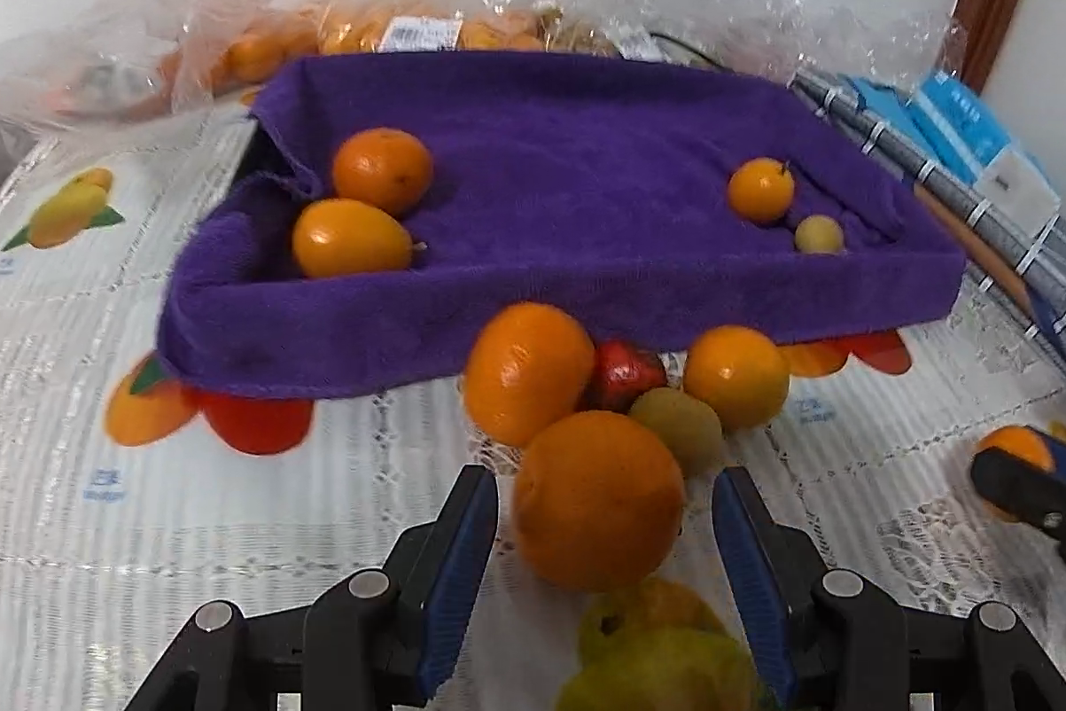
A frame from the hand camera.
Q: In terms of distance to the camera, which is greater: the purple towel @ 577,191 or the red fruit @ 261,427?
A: My answer is the purple towel.
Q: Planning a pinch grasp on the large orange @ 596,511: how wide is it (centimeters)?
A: That'd be about 3.8 centimeters.
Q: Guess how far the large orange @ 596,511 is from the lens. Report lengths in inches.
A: 4.3 inches.
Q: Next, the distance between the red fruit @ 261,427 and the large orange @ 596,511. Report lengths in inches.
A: Close to 4.2 inches.
